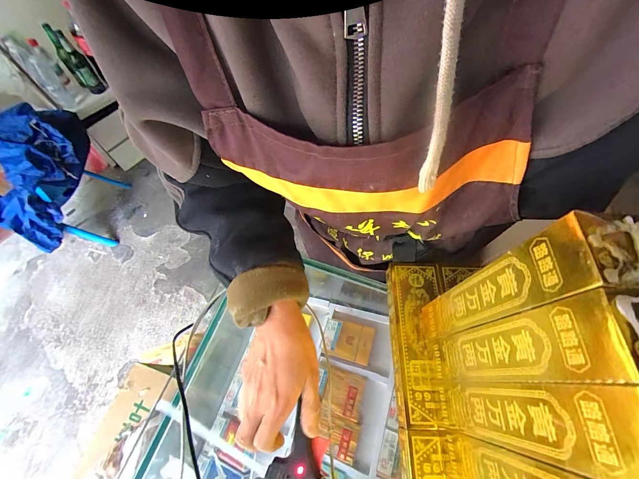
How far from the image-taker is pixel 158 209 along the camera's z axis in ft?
4.740

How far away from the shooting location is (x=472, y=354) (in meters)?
0.253

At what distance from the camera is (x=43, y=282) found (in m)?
1.305

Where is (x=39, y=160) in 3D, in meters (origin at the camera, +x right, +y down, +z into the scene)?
(-1.030, -0.292, 1.057)

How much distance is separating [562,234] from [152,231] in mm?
1586

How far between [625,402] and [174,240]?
58.55 inches

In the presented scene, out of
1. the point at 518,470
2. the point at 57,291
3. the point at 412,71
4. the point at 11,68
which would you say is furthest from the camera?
the point at 11,68

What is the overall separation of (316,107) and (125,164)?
71.29 inches

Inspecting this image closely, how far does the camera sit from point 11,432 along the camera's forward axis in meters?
1.022

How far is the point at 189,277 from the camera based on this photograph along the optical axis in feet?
4.218

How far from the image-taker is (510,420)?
20.1 centimetres

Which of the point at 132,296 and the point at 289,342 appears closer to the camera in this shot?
the point at 289,342

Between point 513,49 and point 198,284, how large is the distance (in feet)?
4.300

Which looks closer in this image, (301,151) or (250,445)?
(301,151)

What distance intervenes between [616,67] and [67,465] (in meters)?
1.617

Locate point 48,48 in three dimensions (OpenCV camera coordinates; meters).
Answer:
(-1.226, -0.863, 1.300)

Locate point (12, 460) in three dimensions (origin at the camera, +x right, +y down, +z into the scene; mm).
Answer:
(-1081, 777, 1011)

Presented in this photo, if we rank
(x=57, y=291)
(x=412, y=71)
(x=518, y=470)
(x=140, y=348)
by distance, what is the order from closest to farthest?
(x=412, y=71), (x=518, y=470), (x=140, y=348), (x=57, y=291)

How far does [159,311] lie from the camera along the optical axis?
121.9 centimetres

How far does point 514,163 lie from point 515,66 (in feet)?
0.250

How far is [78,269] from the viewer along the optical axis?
131.0cm

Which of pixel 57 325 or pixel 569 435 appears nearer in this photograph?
pixel 569 435

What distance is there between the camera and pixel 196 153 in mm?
274
